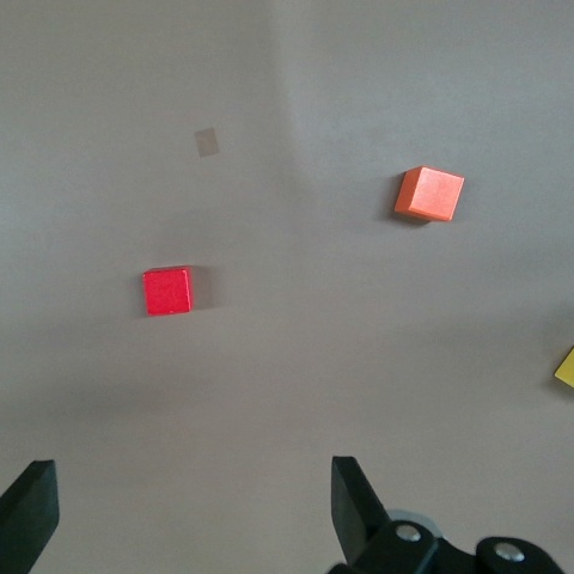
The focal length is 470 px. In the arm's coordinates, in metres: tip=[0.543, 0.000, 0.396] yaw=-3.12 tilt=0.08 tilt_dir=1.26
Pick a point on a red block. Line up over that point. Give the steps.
Red block: pixel (168, 286)
Going straight down, the gripper lands at: (226, 290)
Offset right in the image ≈ -0.063 m
Offset up in the image ≈ 0.013 m
Image right, in the arm's axes = (cos(yaw), sin(yaw)) = (cos(-3.12), sin(-3.12)) = (-1.000, -0.022)
Image up, in the arm's axes = (-sin(yaw), cos(yaw)) = (0.022, -1.000)
Move = offset right × image right + offset up × image up = -0.063 × (-1.000, -0.022) + 0.013 × (0.022, -1.000) = (0.063, -0.012) m
Target = tip + move = (0.543, 0.000) + (0.063, -0.012) = (0.606, -0.012) m
Distance to move = √(0.063² + (-0.012)²) = 0.064 m
Lined up before moving (within 0.02 m)? 0.064 ≥ 0.02, so no
